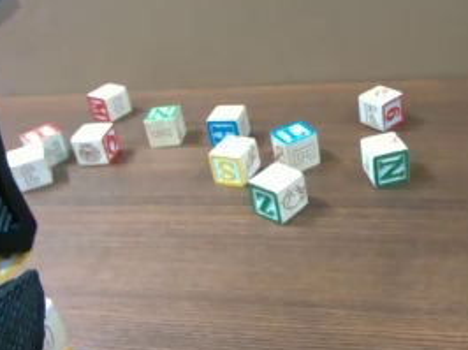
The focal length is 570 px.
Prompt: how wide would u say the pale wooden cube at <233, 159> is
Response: About 4.1 centimetres, judging by the image.

